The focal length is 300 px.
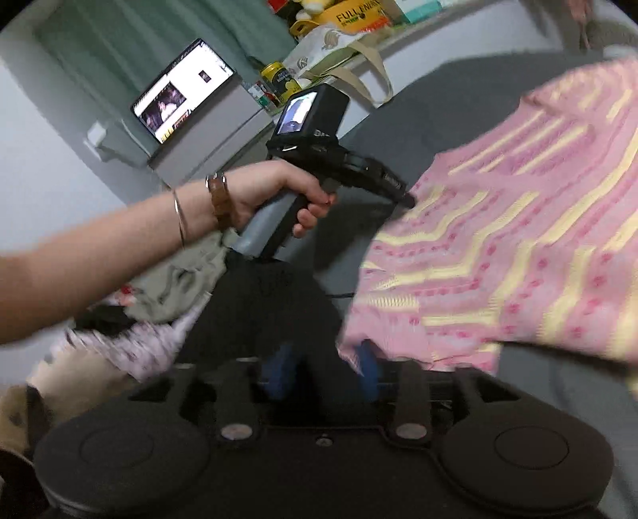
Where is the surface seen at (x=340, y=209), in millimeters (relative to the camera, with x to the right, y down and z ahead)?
(22, -108, 463)

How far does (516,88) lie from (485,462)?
594 millimetres

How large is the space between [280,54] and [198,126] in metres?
0.777

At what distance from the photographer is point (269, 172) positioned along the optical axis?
281mm

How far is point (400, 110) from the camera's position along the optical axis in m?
0.607

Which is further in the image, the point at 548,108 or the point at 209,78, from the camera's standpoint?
the point at 209,78

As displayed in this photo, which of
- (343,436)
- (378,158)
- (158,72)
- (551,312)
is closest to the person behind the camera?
(343,436)

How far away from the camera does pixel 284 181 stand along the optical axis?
28.4cm

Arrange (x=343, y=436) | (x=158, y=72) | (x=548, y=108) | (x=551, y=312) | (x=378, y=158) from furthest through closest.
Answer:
(x=158, y=72)
(x=378, y=158)
(x=548, y=108)
(x=551, y=312)
(x=343, y=436)

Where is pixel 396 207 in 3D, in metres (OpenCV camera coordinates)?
(0.090, -0.092, 0.373)

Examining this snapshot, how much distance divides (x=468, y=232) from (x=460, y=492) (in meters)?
0.267

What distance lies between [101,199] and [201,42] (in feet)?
1.646

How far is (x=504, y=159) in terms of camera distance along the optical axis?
0.304 meters

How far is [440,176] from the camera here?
35.9 centimetres

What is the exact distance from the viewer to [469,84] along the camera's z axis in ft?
1.619

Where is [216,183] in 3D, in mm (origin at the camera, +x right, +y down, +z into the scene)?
(-112, -97, 280)

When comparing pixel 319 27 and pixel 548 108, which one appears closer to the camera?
pixel 548 108

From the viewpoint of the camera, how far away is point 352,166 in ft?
0.898

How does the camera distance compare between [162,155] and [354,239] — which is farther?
[162,155]

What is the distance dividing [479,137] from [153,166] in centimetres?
63.7

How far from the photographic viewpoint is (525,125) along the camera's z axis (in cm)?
31.4

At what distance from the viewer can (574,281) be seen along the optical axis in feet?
0.551

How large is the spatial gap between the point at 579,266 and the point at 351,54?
742 millimetres
